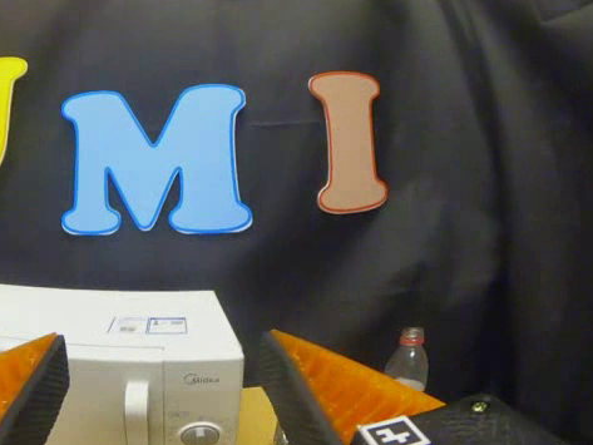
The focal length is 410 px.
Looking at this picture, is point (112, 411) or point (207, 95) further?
point (207, 95)

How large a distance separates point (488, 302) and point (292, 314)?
0.384m

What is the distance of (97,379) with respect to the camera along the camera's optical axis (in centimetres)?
30.6

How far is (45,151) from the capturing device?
2.073ft

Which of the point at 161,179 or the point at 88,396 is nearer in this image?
the point at 88,396

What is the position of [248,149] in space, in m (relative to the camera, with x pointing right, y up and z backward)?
(-0.082, 0.146, -0.712)

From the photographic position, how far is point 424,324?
0.741 meters

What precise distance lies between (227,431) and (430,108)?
0.706 m

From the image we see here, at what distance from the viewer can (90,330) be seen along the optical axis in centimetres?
36.6

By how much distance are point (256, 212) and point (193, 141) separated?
0.182 m

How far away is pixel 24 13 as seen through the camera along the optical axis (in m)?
0.612

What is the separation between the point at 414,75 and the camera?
0.762m

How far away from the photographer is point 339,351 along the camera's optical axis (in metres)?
0.743

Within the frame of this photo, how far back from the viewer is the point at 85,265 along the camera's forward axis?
0.657m

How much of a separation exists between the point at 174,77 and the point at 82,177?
0.275 metres

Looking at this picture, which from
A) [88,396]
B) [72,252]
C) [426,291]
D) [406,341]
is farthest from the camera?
[426,291]

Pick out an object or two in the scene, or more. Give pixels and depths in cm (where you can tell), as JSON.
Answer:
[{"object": "clear plastic bottle", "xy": [406, 360]}, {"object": "round knob", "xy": [198, 435], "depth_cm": 33.7}, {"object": "white microwave", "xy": [123, 374], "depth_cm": 31.3}]

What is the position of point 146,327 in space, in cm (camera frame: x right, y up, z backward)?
(-14.8, -12.9, -39.4)
